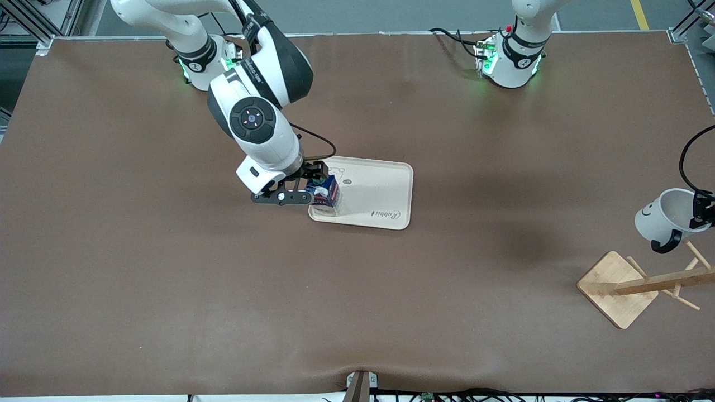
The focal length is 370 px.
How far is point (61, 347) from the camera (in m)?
1.00
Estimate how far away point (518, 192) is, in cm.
113.0
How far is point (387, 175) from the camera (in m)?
1.16
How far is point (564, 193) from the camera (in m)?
1.13
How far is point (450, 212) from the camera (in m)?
1.11
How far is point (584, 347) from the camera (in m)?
0.98
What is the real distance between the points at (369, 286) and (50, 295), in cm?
90.7
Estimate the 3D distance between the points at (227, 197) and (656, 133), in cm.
139.6
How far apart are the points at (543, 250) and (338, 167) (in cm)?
65.8
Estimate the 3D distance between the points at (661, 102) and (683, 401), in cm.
92.1
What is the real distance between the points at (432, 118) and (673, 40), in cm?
95.9
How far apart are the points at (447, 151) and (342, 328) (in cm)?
63.5
